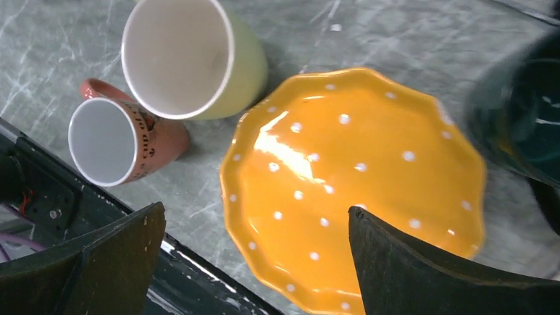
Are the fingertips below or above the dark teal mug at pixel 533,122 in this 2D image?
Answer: below
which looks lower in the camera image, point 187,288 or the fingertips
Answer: point 187,288
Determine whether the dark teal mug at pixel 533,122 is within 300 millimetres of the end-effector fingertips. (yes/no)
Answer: yes
